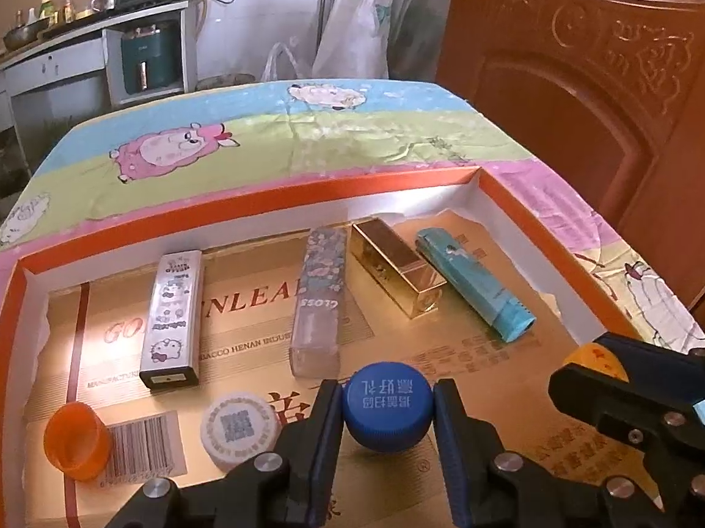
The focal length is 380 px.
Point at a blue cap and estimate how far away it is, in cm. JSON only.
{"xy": [388, 401], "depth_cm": 11.2}
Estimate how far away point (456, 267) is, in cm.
19.4
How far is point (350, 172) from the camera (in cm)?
27.3
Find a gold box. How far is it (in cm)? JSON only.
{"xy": [400, 270], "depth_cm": 17.7}
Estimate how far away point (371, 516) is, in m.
0.116
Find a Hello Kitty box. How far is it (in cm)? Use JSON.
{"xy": [174, 319], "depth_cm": 14.4}
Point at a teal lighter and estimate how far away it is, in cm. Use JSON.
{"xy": [476, 289], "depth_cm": 18.5}
